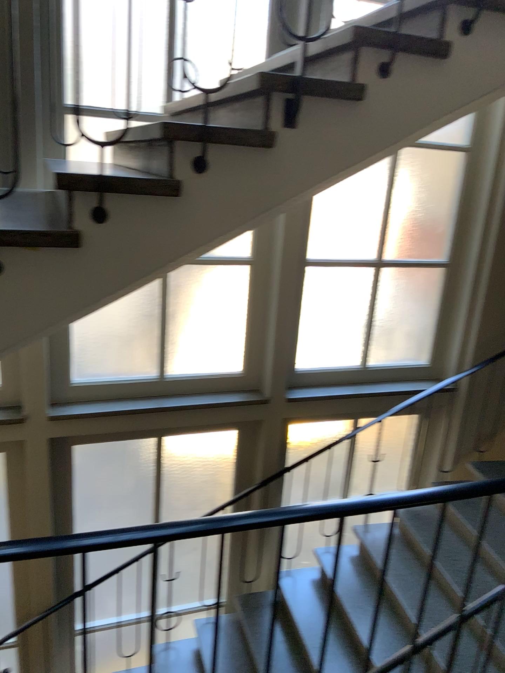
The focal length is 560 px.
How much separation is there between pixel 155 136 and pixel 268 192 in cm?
67

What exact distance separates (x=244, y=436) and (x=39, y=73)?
2.74m

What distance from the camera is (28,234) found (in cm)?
163

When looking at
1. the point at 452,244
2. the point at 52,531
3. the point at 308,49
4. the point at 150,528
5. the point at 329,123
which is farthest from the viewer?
the point at 452,244

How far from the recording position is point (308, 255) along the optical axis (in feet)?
13.1

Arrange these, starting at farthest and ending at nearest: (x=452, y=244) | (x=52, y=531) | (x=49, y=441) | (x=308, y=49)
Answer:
(x=452, y=244) > (x=52, y=531) > (x=49, y=441) > (x=308, y=49)

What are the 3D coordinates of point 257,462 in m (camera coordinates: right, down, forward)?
(0.05, 1.02, 4.28)

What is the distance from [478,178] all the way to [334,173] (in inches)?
114

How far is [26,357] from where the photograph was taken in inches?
139

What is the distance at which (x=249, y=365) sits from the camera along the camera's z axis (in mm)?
4145

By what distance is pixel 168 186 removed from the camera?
66.0 inches

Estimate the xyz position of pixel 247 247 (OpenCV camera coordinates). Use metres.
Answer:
(-0.03, -0.58, 3.94)

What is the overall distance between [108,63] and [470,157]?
2.70m

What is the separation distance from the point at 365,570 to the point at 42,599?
2.32m

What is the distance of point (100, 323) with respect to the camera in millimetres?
3852

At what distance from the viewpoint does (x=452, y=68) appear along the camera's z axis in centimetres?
184

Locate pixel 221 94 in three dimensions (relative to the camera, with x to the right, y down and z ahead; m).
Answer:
(-0.11, -0.87, 2.08)

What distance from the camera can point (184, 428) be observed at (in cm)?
396

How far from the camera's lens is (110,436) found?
150 inches

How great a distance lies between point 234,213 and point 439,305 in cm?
318

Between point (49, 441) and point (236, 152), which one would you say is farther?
point (49, 441)

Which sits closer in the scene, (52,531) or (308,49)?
(308,49)

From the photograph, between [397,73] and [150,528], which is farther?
[397,73]
